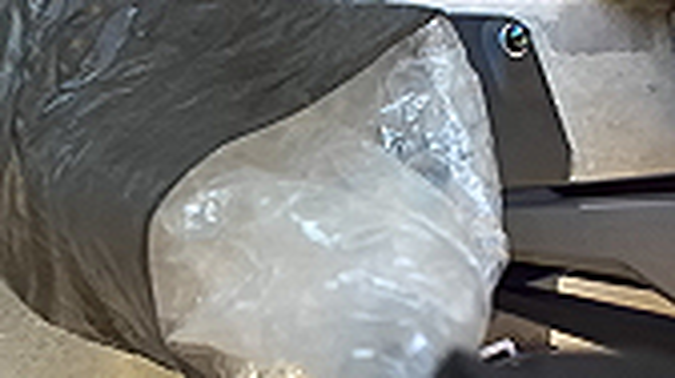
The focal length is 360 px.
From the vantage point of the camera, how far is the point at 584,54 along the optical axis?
41.99 inches

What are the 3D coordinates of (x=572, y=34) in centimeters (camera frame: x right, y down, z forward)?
(67.9, -44.9, 105.1)

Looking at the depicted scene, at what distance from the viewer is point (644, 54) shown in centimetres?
114.4

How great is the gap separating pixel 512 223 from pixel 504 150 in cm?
35.9

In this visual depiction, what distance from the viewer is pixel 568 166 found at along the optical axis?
571mm

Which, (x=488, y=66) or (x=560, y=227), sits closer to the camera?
(x=560, y=227)

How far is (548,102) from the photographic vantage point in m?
0.572

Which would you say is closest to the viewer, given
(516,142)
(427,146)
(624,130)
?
(427,146)

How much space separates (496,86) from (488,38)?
75mm

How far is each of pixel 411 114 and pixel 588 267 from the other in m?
0.127

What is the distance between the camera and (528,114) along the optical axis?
555 millimetres

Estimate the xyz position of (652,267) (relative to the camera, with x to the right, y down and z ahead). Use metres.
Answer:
(0.148, 0.037, 0.170)

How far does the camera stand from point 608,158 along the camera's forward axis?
108.3 centimetres

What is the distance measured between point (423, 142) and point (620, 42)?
1.336m

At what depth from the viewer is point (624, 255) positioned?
177 mm

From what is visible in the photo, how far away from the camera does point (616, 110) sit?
1098 mm

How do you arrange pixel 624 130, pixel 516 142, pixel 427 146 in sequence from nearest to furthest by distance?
1. pixel 427 146
2. pixel 516 142
3. pixel 624 130

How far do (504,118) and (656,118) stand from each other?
38.28 inches

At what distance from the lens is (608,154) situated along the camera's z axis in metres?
1.081

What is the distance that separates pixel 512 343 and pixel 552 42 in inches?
34.59

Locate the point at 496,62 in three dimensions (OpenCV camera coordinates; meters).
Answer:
(0.239, -0.191, 0.547)

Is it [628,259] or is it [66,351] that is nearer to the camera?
[628,259]

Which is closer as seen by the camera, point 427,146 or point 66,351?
point 427,146
